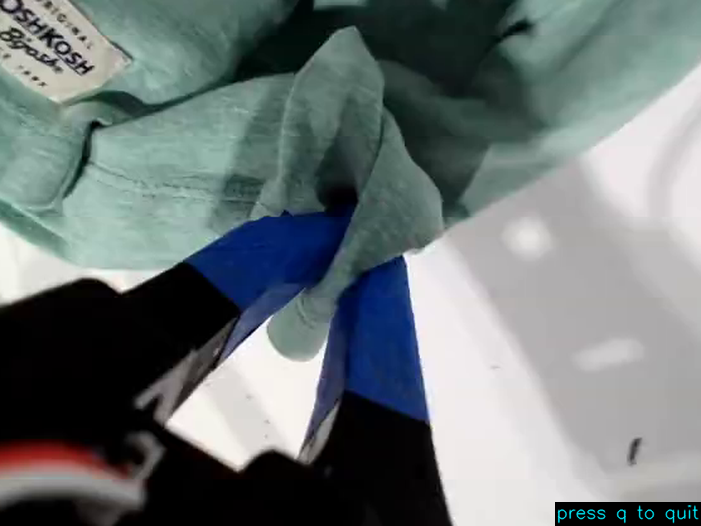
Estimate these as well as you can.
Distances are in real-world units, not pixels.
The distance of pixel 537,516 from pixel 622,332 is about 8.9 cm.
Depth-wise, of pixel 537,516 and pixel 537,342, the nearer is pixel 537,342.
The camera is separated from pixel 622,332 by 18.0 cm.
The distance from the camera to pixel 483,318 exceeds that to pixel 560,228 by 2.7 cm.
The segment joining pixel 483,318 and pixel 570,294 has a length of 3.0 cm.
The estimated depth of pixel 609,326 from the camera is 18.1 cm.
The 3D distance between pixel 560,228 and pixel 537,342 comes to 4.1 cm.
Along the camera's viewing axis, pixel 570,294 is 18.3 cm out.
